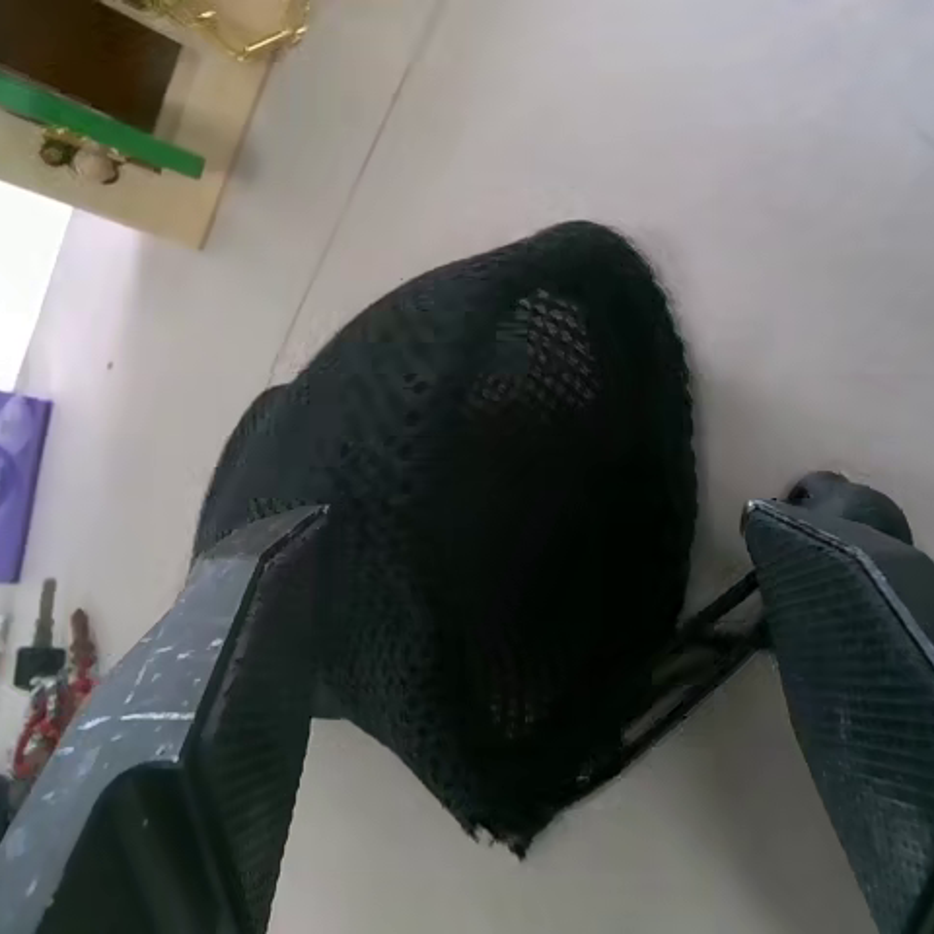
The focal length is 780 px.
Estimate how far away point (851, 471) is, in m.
0.100
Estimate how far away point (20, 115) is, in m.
0.248
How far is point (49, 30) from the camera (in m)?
0.241
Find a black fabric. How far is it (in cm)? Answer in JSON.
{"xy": [471, 662], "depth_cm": 10.1}
